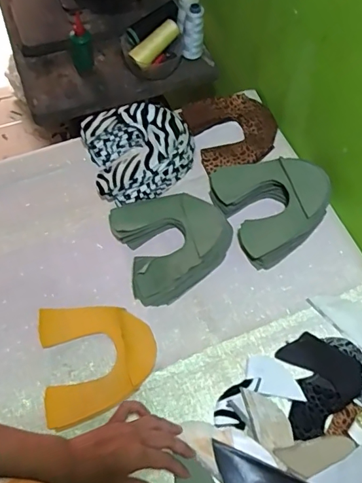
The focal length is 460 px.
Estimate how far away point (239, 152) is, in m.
0.820
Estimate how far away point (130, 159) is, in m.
0.750
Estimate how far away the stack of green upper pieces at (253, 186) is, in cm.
74.3
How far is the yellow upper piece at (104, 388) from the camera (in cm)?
63.3
